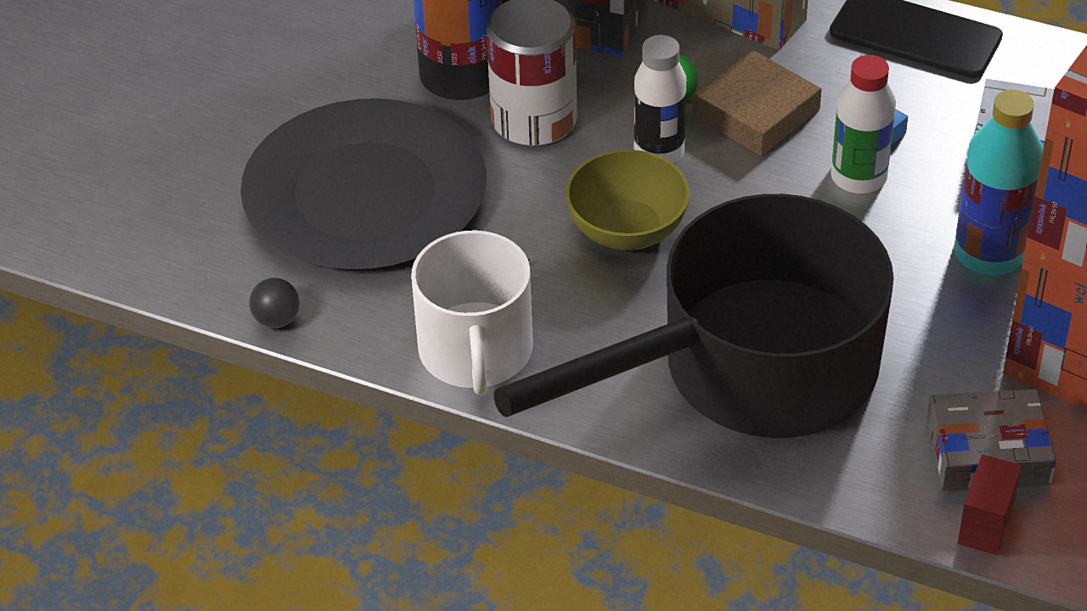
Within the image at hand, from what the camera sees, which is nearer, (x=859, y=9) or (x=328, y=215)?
(x=328, y=215)

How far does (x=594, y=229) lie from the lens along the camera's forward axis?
1872 mm

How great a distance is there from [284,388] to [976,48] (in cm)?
103.5

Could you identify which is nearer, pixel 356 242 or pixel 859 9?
pixel 356 242

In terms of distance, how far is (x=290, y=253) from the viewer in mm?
1897

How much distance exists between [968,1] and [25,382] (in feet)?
4.51

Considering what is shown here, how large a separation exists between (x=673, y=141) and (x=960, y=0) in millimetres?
1374

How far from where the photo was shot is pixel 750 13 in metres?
2.07

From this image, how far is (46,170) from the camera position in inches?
78.43

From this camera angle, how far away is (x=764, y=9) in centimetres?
205.3

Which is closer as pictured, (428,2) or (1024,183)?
(1024,183)

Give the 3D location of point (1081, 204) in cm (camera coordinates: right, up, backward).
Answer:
(37.9, 7.1, -164.9)

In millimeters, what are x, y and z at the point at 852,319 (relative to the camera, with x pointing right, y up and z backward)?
(243, -11, -1847)

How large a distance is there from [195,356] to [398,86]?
84.1 cm

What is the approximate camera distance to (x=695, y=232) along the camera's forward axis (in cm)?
180.5

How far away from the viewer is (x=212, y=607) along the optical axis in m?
2.55

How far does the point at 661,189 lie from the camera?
76.21 inches

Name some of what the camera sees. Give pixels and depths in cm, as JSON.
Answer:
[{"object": "bowl", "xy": [627, 198], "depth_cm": 194.5}, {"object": "ball", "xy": [274, 302], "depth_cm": 183.2}]
